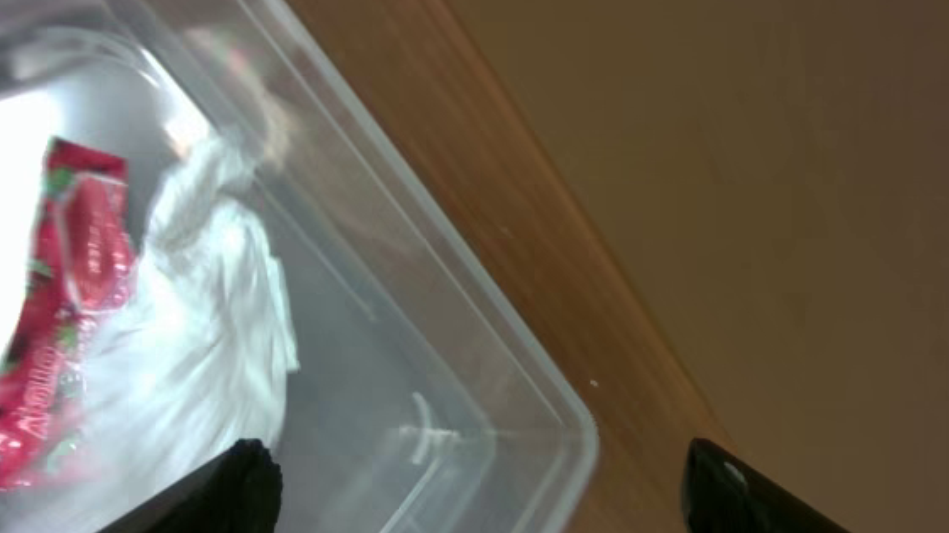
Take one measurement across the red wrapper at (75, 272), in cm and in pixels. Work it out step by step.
Real size ≈ 13.0 cm
Edges: (25, 484), (104, 155)
Apparent size = sqrt((104 - 25)^2 + (484 - 155)^2) = 338 px
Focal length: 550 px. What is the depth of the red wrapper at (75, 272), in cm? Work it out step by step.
Distance = focal length * real size / apparent size = 550 * 13.0 / 338 = 21.2 cm
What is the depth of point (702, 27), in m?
0.287
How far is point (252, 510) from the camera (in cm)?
8.6
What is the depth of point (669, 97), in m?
0.322
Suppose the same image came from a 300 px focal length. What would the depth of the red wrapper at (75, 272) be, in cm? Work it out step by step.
Distance = focal length * real size / apparent size = 300 * 13.0 / 338 = 11.5 cm
